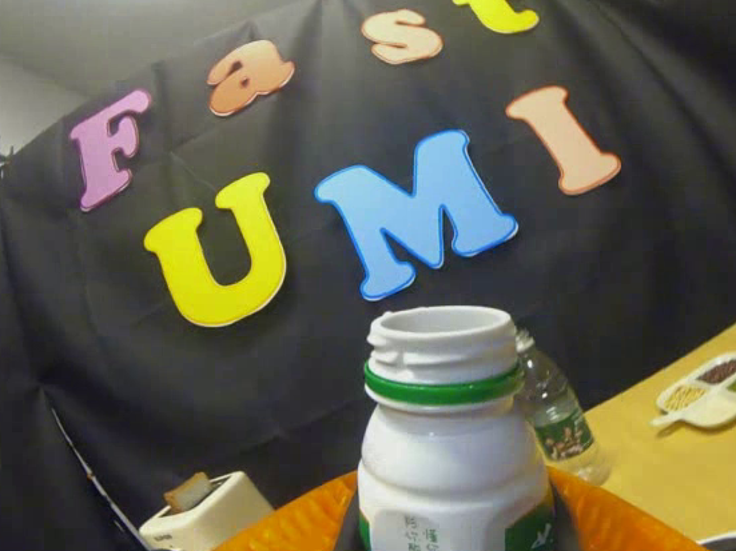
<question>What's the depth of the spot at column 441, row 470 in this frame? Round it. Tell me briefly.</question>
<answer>Estimated at 3 inches.</answer>
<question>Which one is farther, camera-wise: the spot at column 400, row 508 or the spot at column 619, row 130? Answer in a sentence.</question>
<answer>I'd go with the spot at column 619, row 130.</answer>
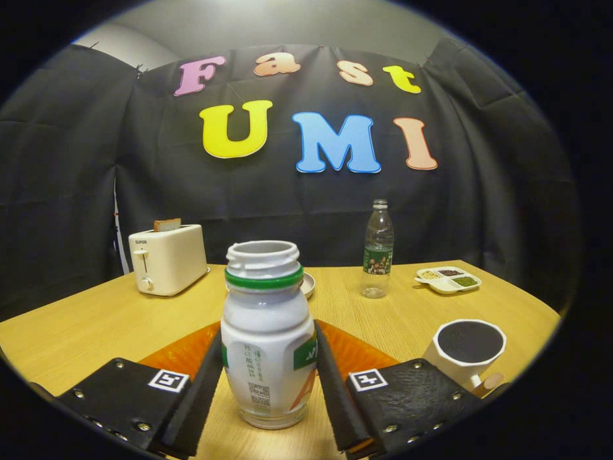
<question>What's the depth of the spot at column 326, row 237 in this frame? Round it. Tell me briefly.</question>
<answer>Estimated at 31 inches.</answer>
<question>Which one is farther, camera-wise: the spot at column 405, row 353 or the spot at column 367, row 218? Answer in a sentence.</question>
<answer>I'd go with the spot at column 367, row 218.</answer>
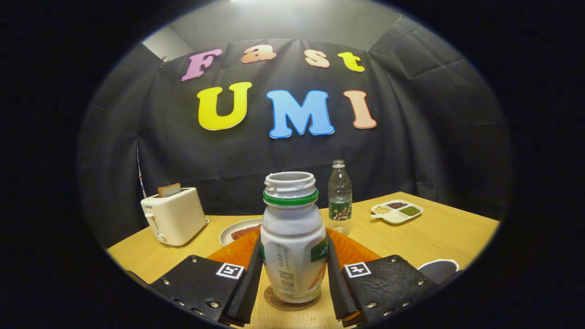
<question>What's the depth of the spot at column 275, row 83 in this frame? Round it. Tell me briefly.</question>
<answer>Estimated at 27 inches.</answer>
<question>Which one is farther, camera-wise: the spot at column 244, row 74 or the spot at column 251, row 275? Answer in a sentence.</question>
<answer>I'd go with the spot at column 244, row 74.</answer>
